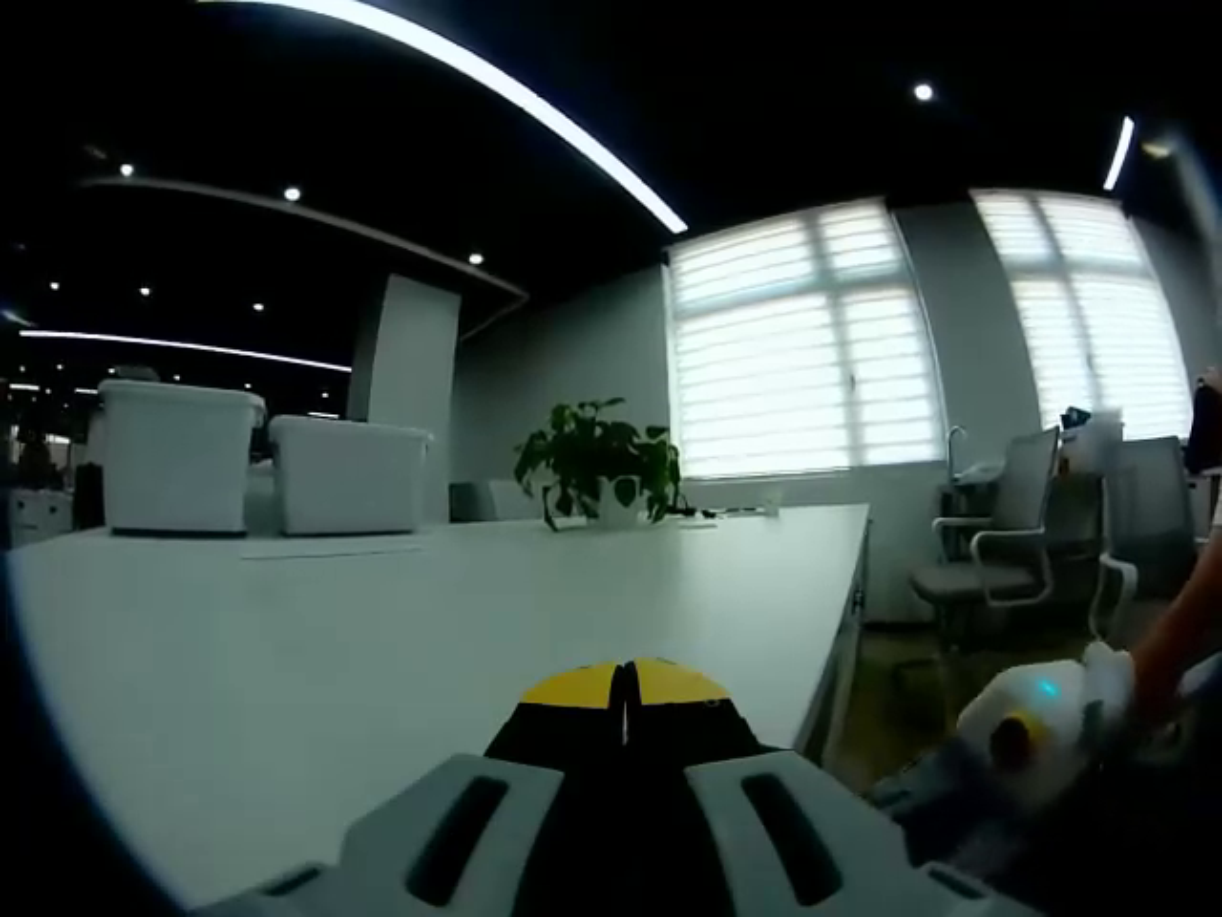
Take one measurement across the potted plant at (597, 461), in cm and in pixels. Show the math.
Actual size: about 40.6 cm
Edges: (516, 467), (678, 457)
Size in the image = sqrt((678 - 516)^2 + (467 - 457)^2) = 162 px
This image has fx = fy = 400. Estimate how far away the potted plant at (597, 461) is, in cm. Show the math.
Distance = focal length * actual size / size in the image = 400 * 40.6 / 162 = 100.2 cm
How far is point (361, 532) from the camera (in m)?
0.734
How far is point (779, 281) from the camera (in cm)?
247.4
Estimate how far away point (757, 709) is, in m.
0.119
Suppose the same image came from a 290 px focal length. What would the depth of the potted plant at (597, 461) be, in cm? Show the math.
Distance = focal length * actual size / size in the image = 290 * 40.6 / 162 = 72.7 cm
